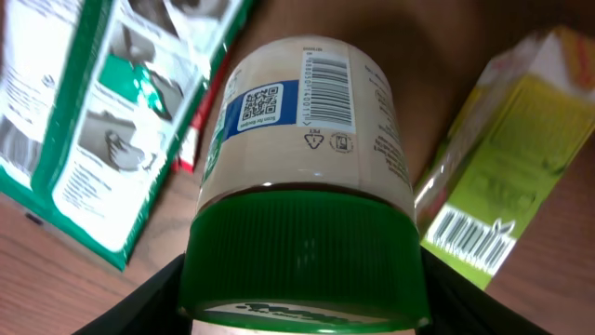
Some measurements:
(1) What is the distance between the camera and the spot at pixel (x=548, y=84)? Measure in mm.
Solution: I'd estimate 128mm.
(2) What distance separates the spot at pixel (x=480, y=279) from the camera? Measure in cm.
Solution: Roughly 14.2cm.
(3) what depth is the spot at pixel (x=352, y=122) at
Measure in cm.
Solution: Its depth is about 8.3cm.
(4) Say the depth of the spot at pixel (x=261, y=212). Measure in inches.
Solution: That's 2.7in.
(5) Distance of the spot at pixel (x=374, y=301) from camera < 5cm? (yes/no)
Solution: no
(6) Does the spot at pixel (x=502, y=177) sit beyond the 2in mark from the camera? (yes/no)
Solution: yes
